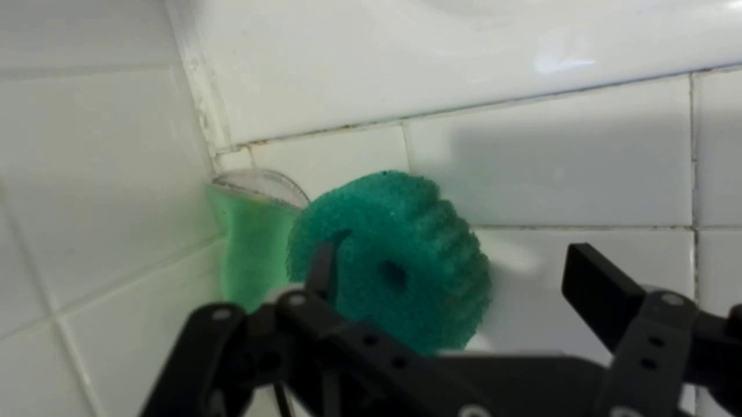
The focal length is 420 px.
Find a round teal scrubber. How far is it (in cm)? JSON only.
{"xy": [413, 265], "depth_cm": 17.1}
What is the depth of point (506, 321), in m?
0.21
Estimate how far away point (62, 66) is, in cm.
20.9
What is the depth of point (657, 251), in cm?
16.4
